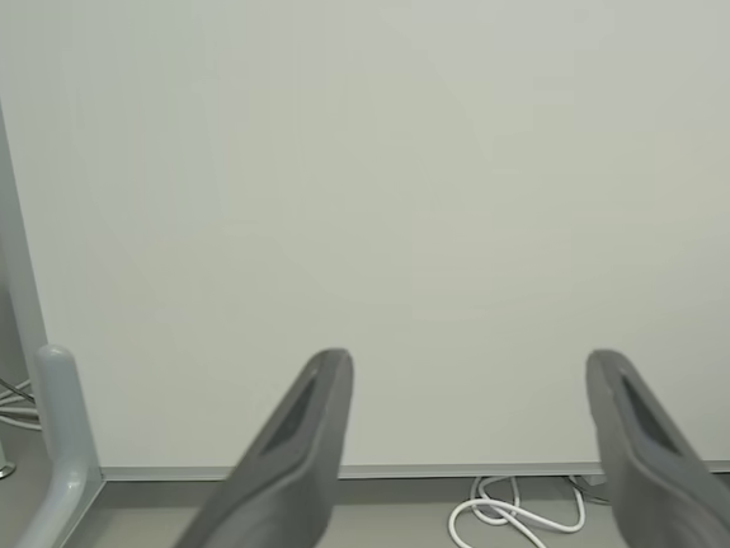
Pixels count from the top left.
**Estimate how far from the lens point 561,382 is. No need to be exact.**
Approximately 28 in.

**please estimate depth for point 127,139
No need to be exact.**
Estimated at 26 in.

**Judging from the image, how far is point 561,382 from point 253,304? No need to be exact.**
Roughly 15 in.

**Which has the lower depth value, point 253,304 or point 489,101?**
It's point 489,101.

**Compute the depth of point 328,293 in camera coordinates. No need to be exact.**
Around 28 in.

**How far does the camera sit from point 249,94? No need to be exact.**
Estimated at 25 in.

